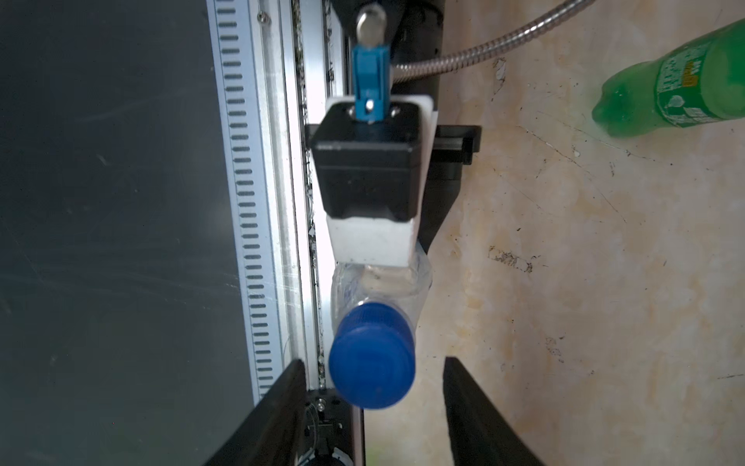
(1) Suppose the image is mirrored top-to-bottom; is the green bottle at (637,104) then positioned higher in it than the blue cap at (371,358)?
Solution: No
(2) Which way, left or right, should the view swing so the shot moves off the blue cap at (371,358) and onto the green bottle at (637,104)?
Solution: Right
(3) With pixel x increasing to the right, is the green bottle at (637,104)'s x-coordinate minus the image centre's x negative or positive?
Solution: Positive
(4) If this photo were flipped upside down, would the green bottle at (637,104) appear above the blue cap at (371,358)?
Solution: No
